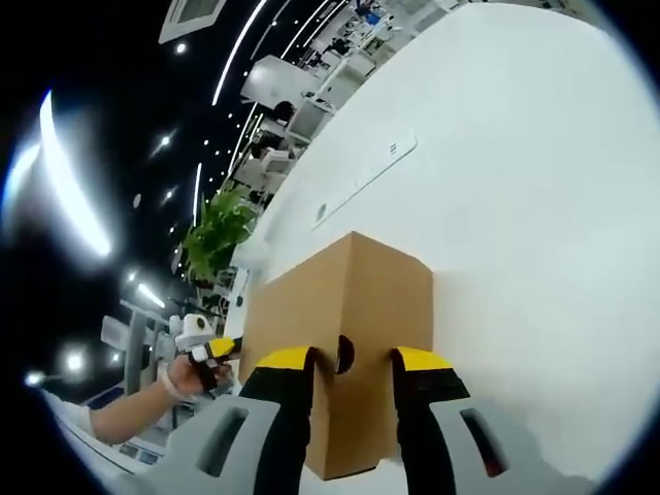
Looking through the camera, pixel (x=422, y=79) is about 31.1 cm away.
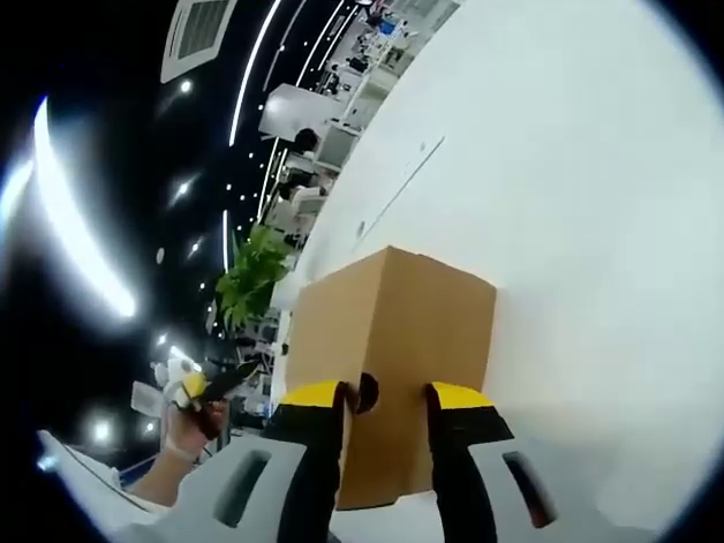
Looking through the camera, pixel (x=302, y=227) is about 652.4 cm away.
